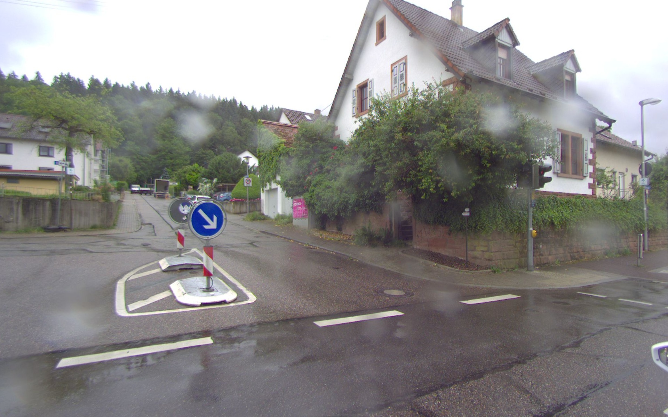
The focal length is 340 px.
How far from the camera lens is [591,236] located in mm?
12842

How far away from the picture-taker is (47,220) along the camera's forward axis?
1462 centimetres

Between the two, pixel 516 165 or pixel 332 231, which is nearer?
pixel 516 165

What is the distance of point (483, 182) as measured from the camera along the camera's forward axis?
9.84 metres

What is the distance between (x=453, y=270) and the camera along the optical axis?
9073 mm

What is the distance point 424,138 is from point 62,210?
15669mm

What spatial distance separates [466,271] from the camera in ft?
31.0

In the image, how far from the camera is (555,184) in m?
15.6

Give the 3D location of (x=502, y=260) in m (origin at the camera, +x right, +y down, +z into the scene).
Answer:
(4.80, 1.36, 9.88)

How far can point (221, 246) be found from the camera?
6.05 m

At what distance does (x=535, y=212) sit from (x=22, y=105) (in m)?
24.9

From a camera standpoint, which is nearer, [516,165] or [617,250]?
[516,165]

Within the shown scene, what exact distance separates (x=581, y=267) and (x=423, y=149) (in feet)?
19.5

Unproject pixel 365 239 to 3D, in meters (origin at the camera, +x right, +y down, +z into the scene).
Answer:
(1.06, 1.02, 12.78)

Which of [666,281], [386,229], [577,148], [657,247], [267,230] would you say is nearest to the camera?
[267,230]

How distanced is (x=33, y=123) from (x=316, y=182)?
1597 centimetres

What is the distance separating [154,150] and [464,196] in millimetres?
7441

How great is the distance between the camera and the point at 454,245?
10.6 meters

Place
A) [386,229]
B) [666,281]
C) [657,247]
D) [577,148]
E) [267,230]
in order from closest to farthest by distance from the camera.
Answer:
[267,230]
[666,281]
[386,229]
[657,247]
[577,148]

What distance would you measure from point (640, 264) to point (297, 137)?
1484 cm

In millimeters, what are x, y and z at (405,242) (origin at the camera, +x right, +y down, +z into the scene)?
(2490, 1081, 12283)

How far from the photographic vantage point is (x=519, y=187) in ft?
36.3

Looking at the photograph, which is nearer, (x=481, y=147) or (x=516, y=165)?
(x=481, y=147)
